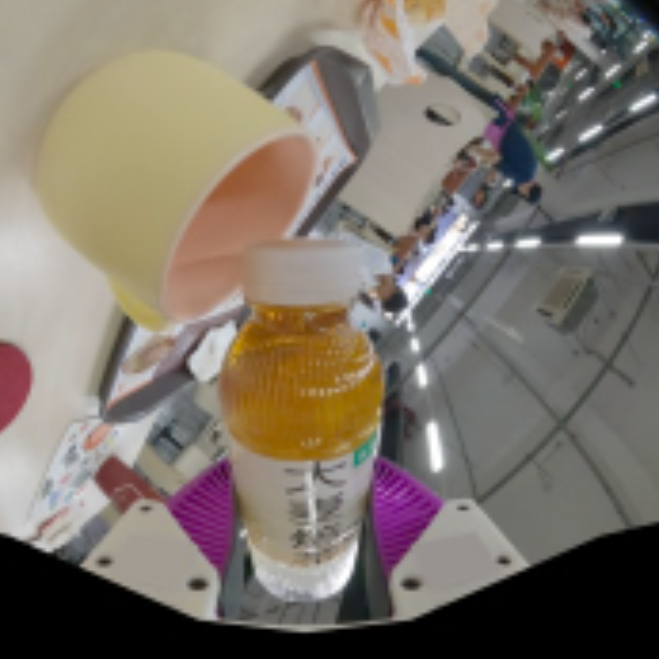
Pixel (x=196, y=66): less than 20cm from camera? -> yes
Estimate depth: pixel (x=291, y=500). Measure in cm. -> ~9.7cm
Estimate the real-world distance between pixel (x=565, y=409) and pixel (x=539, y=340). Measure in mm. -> ~1526mm
